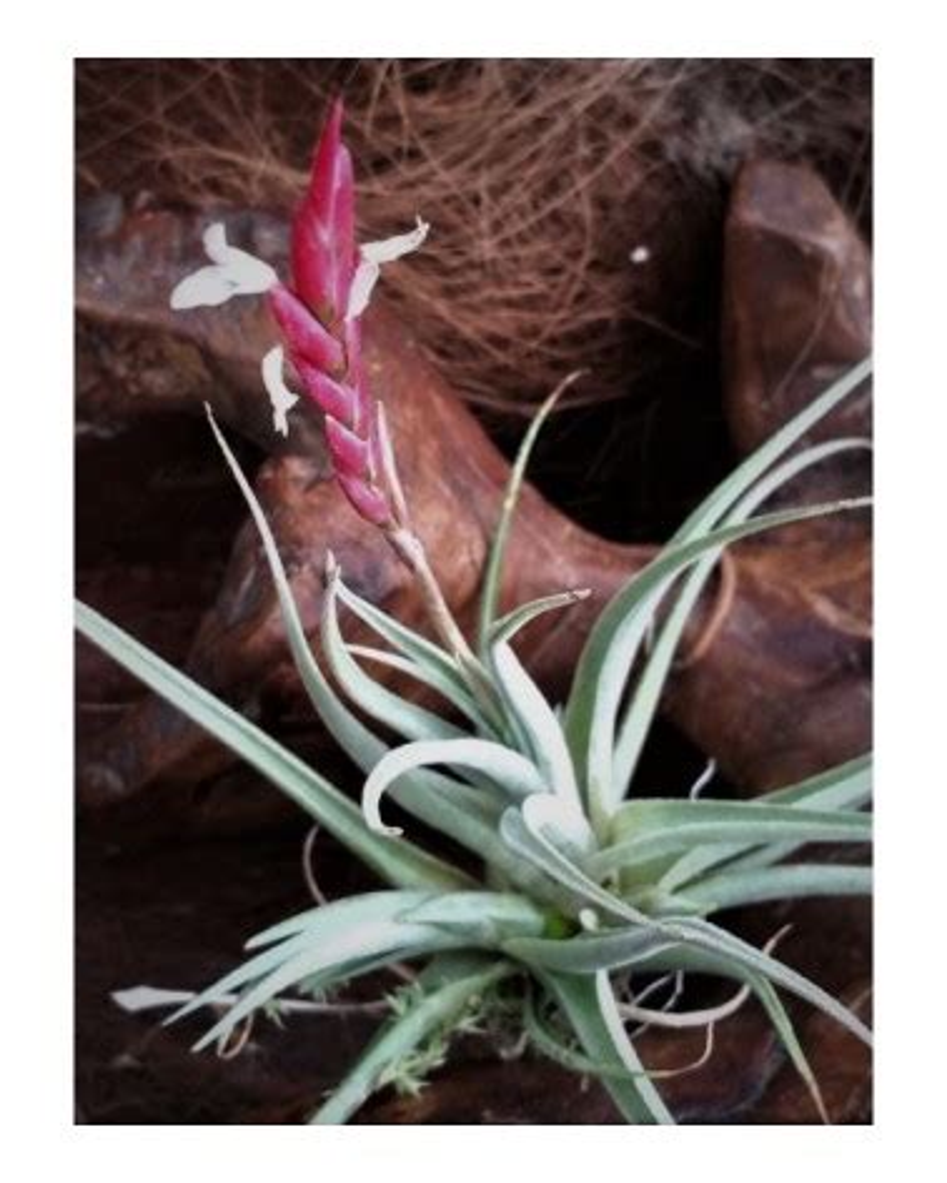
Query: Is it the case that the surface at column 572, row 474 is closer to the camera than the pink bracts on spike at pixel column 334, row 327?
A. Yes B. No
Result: B
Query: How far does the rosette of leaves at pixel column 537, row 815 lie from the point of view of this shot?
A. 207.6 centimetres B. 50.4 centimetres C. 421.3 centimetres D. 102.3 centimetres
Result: B
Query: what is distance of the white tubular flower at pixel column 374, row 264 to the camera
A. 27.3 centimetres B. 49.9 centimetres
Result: B
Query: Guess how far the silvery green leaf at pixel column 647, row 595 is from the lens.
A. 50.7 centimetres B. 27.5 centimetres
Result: A
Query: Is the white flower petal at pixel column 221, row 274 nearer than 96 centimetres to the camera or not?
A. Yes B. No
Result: A
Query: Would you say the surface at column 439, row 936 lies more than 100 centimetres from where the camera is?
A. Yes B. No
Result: B
